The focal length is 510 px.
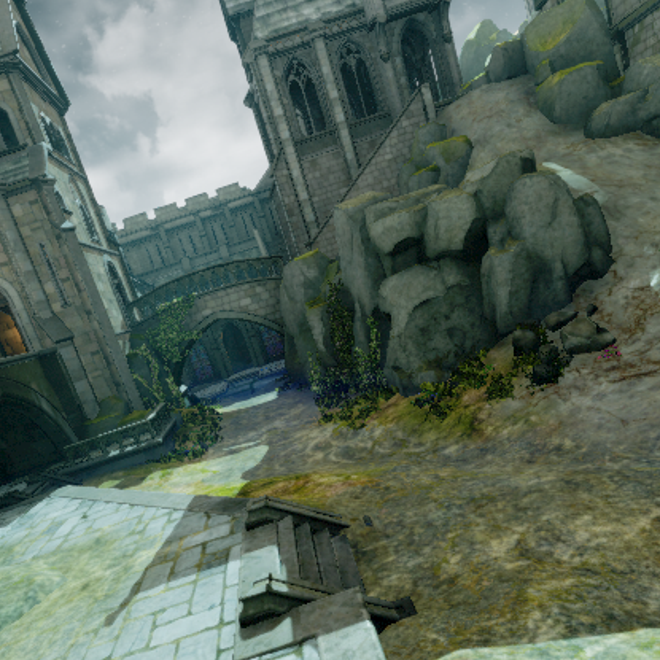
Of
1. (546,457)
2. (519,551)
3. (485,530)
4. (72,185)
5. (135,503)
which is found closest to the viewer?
(519,551)

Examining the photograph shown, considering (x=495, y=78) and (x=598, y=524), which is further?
(x=495, y=78)

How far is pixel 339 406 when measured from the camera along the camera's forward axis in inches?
882

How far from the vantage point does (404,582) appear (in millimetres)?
7922

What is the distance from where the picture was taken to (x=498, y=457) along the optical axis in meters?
13.1

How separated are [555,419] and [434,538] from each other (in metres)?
6.09

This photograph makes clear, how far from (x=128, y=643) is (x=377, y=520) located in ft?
17.2

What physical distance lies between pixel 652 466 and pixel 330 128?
26605mm

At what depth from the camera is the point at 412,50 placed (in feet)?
115

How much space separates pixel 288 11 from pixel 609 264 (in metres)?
24.1

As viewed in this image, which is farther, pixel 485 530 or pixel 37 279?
pixel 37 279

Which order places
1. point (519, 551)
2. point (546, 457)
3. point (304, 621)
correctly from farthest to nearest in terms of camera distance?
1. point (546, 457)
2. point (519, 551)
3. point (304, 621)

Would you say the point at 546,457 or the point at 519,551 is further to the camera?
the point at 546,457

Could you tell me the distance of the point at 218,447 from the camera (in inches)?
821

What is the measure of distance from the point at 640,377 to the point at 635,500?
18.1 feet

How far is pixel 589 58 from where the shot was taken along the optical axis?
25.7 metres

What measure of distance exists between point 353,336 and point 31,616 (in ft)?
58.3

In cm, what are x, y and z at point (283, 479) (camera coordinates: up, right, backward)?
(-437, -134, -1424)

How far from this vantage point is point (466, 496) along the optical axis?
33.5ft

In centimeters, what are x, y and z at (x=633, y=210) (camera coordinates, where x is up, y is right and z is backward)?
(373, 986, -1790)

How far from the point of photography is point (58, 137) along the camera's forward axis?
92.1ft

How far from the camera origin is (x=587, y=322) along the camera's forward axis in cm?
1504

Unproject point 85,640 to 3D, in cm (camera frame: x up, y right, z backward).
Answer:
(-487, -385, -721)
